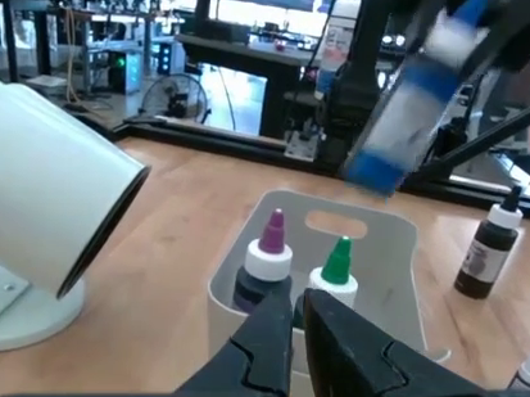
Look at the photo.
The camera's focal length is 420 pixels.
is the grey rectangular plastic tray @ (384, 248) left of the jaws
No
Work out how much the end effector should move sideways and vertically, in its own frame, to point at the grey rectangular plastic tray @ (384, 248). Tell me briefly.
You'd move 10.9 centimeters right and 9.3 centimeters down.
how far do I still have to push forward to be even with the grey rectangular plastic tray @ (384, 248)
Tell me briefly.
Around 25.9 centimeters forward.
